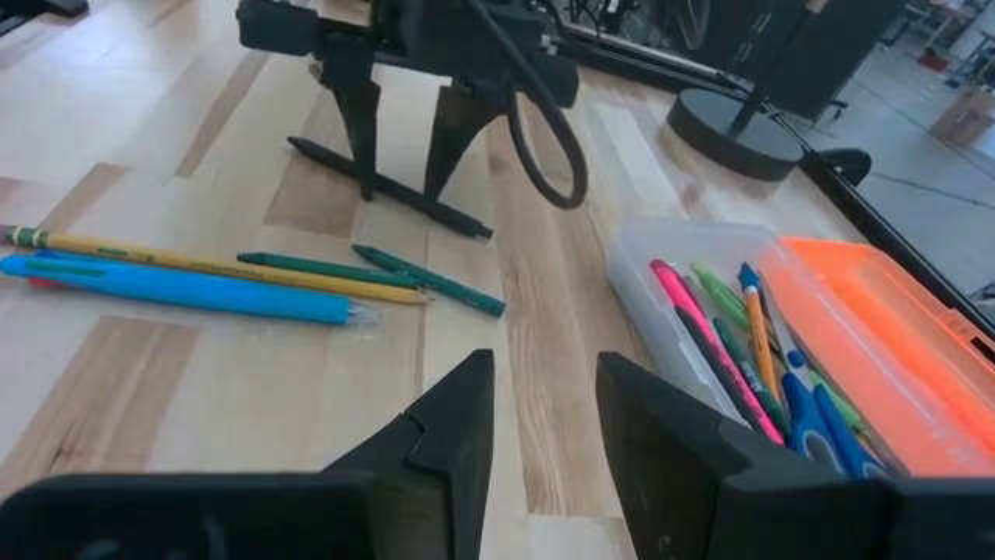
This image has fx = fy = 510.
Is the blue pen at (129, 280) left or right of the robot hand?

left

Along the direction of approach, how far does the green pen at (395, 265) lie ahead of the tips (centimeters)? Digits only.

16.2

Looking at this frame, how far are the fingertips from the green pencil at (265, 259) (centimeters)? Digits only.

18.8

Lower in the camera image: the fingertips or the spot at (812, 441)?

the spot at (812, 441)

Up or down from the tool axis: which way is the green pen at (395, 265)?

down

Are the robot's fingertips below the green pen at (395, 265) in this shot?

yes

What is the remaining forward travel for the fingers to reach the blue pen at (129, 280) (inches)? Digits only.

3.9

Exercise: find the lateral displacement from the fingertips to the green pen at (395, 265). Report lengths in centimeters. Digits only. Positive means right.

-6.6

